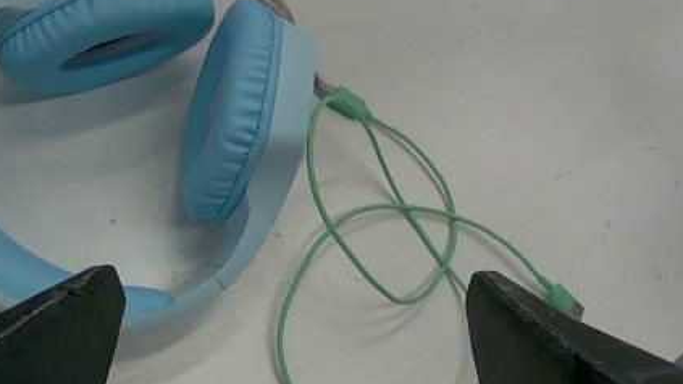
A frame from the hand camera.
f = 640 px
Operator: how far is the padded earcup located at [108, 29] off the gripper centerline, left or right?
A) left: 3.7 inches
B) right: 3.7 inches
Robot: A)
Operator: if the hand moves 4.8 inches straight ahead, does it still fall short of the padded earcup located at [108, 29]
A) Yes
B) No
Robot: A)
